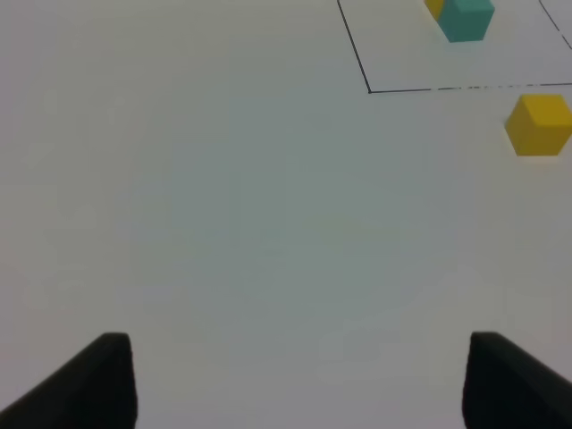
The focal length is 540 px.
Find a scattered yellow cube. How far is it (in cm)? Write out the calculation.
Location: (538, 125)
Opposite edges: (538, 94), (538, 155)
Size in the image = 155 - 94 = 61 px
True size ≈ 5.5 cm
Depth = focal length · true size / size in the image = 540 · 5.5 / 61 = 48.7 cm
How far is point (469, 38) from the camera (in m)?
0.598
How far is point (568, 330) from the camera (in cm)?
38.6
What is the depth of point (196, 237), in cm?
41.6
